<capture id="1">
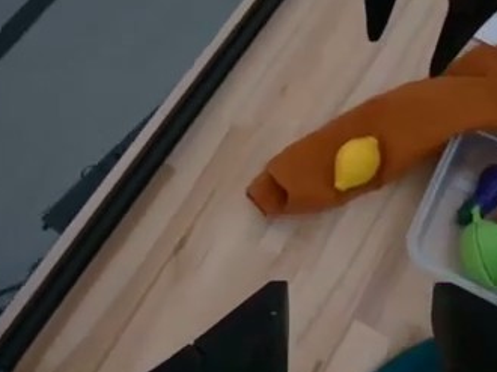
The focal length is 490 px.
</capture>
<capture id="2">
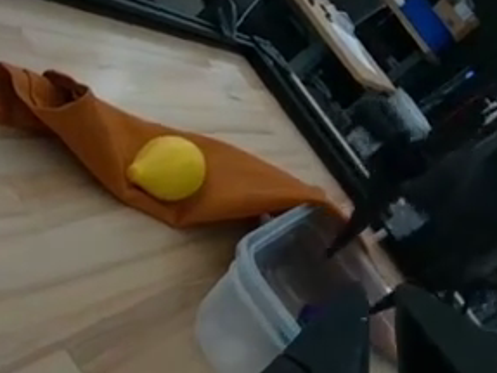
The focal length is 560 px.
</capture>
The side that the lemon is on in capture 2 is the left.
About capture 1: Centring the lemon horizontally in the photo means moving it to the left.
